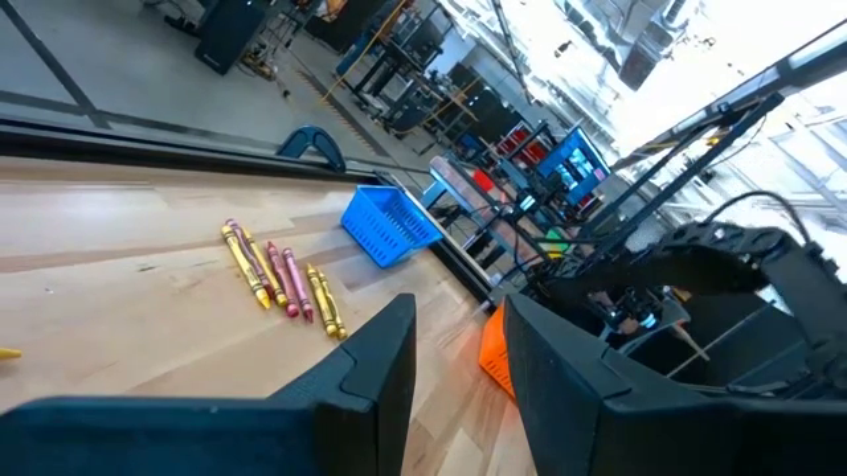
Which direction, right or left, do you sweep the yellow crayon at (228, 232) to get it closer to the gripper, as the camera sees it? Right
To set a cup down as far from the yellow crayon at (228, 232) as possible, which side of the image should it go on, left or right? Right
